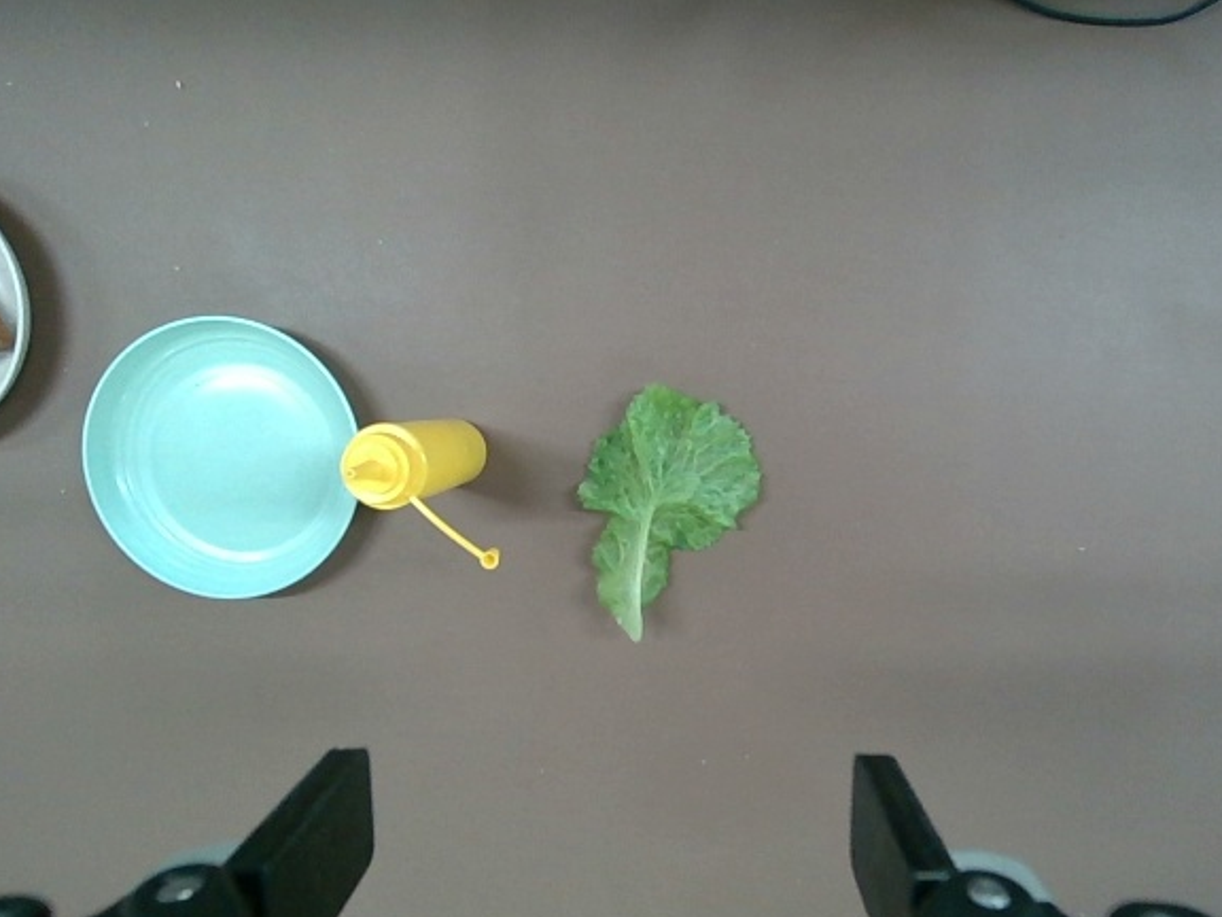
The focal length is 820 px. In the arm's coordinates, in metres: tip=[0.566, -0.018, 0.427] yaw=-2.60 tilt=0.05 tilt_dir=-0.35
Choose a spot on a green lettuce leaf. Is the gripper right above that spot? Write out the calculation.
Green lettuce leaf: pixel (675, 476)
Where the gripper would land: (673, 516)
Gap right in the image ≈ 0.002 m
Gap up in the image ≈ 0.028 m
Image right, in the arm's axes = (cos(yaw), sin(yaw)) = (cos(-2.60), sin(-2.60)) = (-0.857, -0.516)
Image up, in the arm's axes = (-sin(yaw), cos(yaw)) = (0.516, -0.857)
Move = gap right × image right + gap up × image up = 0.002 × (-0.857, -0.516) + 0.028 × (0.516, -0.857) = (0.013, -0.025) m
Target = tip + move = (0.566, -0.018) + (0.013, -0.025) = (0.579, -0.043) m
Length of the move = √(0.013² + (-0.025)²) = 0.028 m
Lined up (within 0.02 m)? 0.028 ≥ 0.02, so no
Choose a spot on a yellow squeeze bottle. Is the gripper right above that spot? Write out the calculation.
Yellow squeeze bottle: pixel (397, 465)
Where the gripper would land: (673, 516)
Gap right in the image ≈ -0.144 m
Gap up in the image ≈ 0.046 m
Image right, in the arm's axes = (cos(yaw), sin(yaw)) = (cos(-2.60), sin(-2.60)) = (-0.857, -0.516)
Image up, in the arm's axes = (-sin(yaw), cos(yaw)) = (0.516, -0.857)
Move = gap right × image right + gap up × image up = -0.144 × (-0.857, -0.516) + 0.046 × (0.516, -0.857) = (0.147, 0.035) m
Target = tip + move = (0.566, -0.018) + (0.147, 0.035) = (0.713, 0.017) m
Length of the move = √(0.147² + 0.035²) = 0.151 m
Lined up (within 0.02 m)? 0.151 ≥ 0.02, so no
